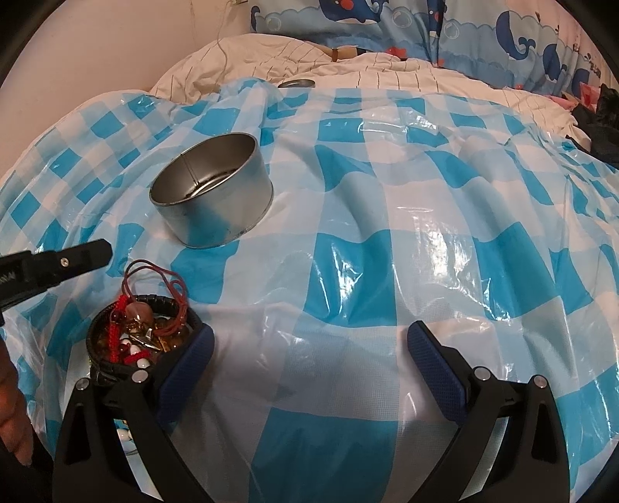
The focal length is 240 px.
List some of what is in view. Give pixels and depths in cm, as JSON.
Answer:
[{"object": "small metal lid", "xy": [295, 82], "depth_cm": 52.6}, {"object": "checked sheet", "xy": [387, 193], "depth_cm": 15.2}]

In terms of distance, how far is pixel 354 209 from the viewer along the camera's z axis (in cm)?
16.0

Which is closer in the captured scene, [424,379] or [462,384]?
[462,384]

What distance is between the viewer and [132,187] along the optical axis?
222 mm

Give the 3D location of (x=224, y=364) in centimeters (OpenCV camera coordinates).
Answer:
(-4.5, 5.4, 10.9)

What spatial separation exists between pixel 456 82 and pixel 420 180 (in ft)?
2.076

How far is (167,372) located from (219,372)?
43 mm

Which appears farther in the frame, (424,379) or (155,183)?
(155,183)

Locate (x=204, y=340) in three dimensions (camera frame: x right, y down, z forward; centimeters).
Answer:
(-4.9, 3.7, 9.7)

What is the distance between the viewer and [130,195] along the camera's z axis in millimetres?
215

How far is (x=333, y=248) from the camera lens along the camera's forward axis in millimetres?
146

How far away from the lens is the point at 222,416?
0.090 metres

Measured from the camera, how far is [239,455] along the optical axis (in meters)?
0.077

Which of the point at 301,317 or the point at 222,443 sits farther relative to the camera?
the point at 301,317

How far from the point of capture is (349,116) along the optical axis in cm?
28.1

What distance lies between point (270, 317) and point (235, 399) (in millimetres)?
49

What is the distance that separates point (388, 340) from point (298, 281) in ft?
0.197

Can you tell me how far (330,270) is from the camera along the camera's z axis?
13.9cm
